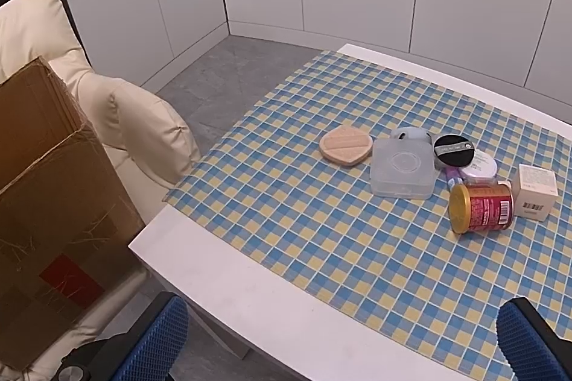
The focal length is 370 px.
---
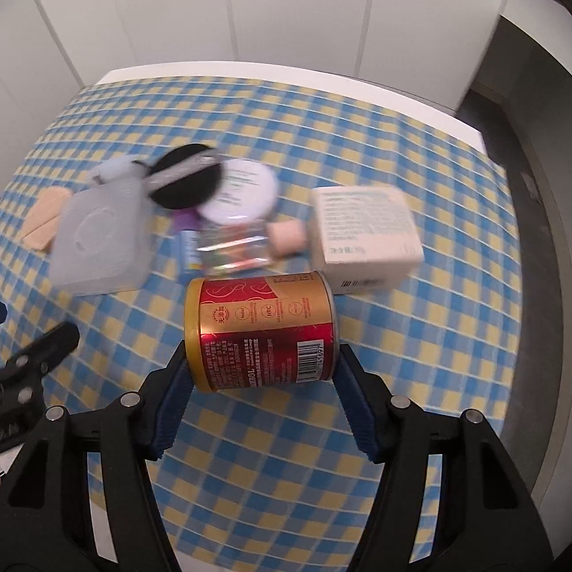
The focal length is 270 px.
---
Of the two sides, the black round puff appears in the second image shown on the left.
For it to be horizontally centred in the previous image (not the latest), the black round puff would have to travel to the left.
